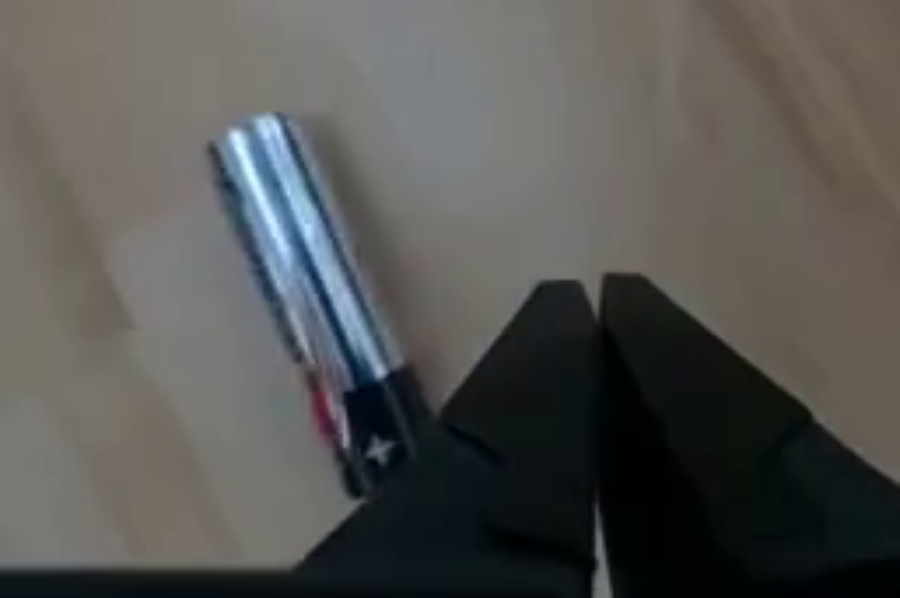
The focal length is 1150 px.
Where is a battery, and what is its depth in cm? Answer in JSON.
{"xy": [369, 410], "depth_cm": 14.4}
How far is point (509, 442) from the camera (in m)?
0.07
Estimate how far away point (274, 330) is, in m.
0.16
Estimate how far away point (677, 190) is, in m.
0.14
